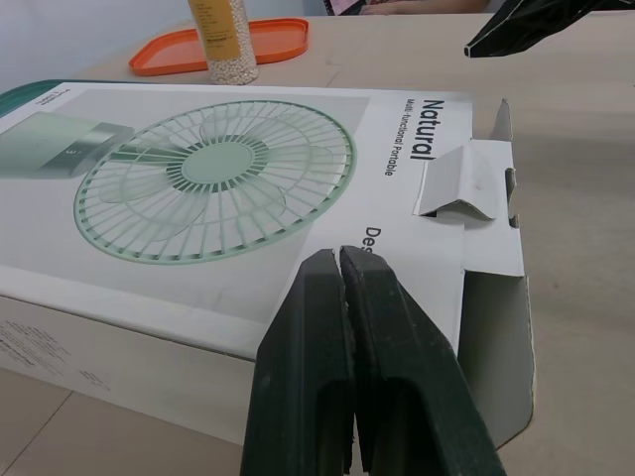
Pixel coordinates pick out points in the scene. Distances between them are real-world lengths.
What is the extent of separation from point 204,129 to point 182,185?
4.6 centimetres

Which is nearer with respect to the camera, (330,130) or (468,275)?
(468,275)

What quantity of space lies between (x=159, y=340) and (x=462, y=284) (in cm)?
8.5

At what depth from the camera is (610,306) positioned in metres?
0.18

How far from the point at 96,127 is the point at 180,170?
73mm

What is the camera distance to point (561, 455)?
140 millimetres

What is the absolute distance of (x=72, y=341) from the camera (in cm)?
13.3

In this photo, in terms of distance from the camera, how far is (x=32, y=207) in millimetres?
154

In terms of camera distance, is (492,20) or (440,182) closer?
(440,182)

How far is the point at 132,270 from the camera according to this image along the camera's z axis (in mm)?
126

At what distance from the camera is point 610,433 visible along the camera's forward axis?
5.63 inches

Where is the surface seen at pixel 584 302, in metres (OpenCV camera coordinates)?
(0.129, 0.031, 0.186)

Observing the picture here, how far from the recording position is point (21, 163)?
0.590 feet

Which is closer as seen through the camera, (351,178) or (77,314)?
(77,314)

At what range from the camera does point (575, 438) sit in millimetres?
143

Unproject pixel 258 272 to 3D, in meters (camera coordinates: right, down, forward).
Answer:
(-0.018, 0.010, 0.118)

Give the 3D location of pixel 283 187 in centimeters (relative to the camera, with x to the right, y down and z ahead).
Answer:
(-1.3, -1.9, 14.9)

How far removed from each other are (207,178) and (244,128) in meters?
0.04

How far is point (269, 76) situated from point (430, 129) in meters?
0.35

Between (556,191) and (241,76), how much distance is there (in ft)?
1.17

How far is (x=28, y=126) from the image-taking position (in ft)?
0.68
